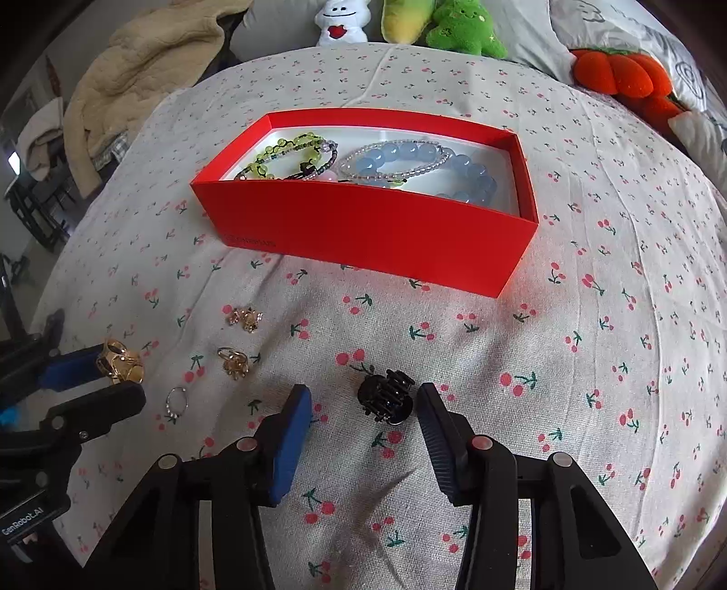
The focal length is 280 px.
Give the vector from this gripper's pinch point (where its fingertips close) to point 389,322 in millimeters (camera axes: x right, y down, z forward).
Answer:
(11, -35, 6)

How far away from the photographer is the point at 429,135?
5.81 inches

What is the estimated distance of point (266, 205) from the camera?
127mm

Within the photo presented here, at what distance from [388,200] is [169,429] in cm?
15.8

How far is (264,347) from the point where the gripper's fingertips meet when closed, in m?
0.058

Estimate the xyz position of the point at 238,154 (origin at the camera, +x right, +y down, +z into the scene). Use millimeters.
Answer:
(-84, -110, 150)

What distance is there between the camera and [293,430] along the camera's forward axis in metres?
0.089

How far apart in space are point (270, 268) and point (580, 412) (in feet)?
0.616

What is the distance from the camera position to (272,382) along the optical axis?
0.128 metres

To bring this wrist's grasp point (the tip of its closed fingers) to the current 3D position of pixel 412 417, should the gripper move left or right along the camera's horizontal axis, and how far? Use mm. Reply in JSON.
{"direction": "right", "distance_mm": 20}

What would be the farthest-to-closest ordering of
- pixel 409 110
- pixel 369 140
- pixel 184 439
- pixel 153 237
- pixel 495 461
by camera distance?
pixel 409 110, pixel 153 237, pixel 369 140, pixel 184 439, pixel 495 461

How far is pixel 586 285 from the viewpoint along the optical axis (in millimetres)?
132

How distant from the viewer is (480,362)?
0.122 meters

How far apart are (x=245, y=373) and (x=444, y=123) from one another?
0.187 metres

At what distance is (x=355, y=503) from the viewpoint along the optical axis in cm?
9.8

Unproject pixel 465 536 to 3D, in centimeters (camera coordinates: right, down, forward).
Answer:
(4.1, 8.9, 8.4)

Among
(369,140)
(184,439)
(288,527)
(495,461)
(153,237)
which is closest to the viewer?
(495,461)

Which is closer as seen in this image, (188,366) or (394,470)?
(394,470)

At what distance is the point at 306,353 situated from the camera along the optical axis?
0.133 m

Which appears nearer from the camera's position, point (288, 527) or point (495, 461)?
point (495, 461)

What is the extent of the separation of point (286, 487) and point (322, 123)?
209 millimetres

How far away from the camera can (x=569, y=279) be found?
13.6cm

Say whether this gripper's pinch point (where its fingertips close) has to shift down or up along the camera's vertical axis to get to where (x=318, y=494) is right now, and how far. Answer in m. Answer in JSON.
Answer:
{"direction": "down", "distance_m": 0.039}

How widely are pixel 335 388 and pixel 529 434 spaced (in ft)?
0.304

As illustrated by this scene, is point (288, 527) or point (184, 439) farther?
point (184, 439)

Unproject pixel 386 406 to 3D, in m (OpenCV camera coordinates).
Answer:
(0.009, 0.036, 0.111)

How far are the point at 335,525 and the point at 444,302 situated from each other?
0.117 m
